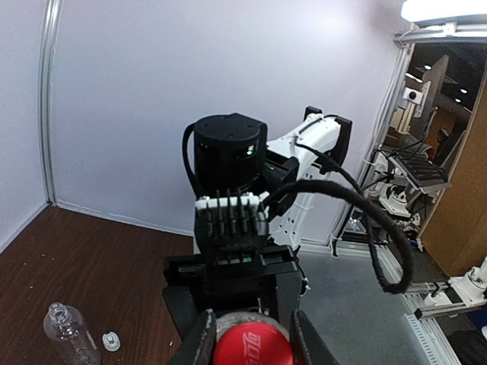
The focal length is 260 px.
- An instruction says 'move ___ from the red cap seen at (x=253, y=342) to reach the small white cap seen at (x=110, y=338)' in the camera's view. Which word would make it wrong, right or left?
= right
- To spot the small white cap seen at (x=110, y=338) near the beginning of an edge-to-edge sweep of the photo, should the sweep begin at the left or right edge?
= left
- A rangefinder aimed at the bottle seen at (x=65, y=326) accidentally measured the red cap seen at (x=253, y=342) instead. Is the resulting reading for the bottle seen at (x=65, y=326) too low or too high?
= too low
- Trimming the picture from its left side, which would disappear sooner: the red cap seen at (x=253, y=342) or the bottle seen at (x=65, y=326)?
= the bottle
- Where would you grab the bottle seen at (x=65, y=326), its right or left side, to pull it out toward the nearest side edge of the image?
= left
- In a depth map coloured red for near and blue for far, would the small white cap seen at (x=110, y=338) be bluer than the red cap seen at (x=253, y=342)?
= yes
